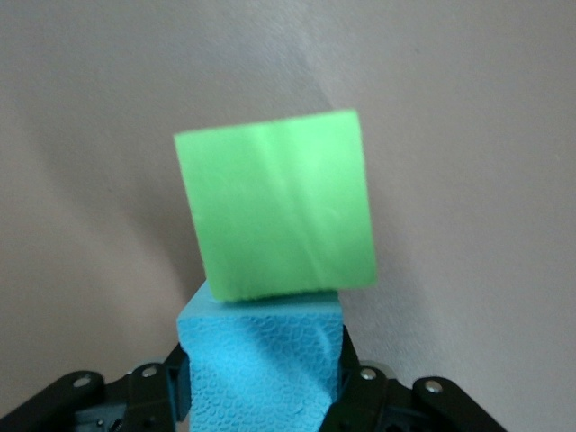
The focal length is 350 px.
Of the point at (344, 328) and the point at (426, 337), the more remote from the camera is the point at (426, 337).
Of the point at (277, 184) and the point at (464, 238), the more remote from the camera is the point at (464, 238).
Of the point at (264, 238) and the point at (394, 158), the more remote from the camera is the point at (394, 158).
